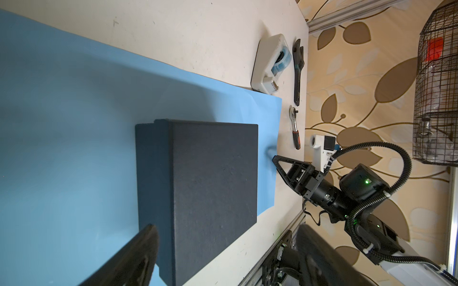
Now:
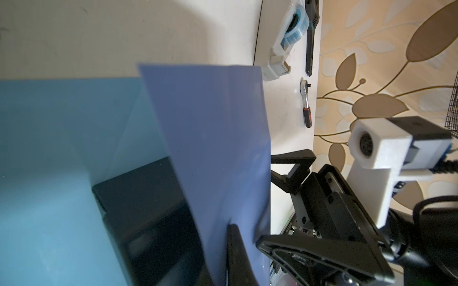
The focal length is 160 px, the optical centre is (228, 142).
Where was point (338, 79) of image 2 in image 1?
[323, 114]
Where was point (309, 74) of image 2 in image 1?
[297, 104]
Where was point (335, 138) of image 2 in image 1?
hidden
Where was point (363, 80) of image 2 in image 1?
[344, 115]
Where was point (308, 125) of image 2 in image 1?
[297, 147]
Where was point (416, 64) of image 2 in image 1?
[383, 104]
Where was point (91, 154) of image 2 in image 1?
[138, 102]
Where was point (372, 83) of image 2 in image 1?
[350, 118]
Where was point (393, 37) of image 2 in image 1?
[364, 84]
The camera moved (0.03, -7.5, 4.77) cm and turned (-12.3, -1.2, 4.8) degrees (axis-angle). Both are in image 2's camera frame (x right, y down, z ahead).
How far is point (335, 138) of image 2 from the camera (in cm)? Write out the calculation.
In image 1: hidden, so can't triangulate
Estimated depth ≈ 63.1 cm
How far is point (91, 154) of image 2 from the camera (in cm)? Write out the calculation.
In image 1: (138, 102)
Lens distortion: small
With the camera's turn undone = (138, 102) rotated by (12.3, 1.2, -4.8) degrees = (131, 72)
Shift in y = 72 - 154 = -82 px
Pixels from centre = 72 - 142 = -70 px
Depth = (focal length × move down - pixels from centre × move ahead) / shift = (160 × (-7.5) - (-70) × 4.77) / (-82) = (-1200 - (-333.9)) / (-82) = -866.1 / (-82) = 10.6 cm
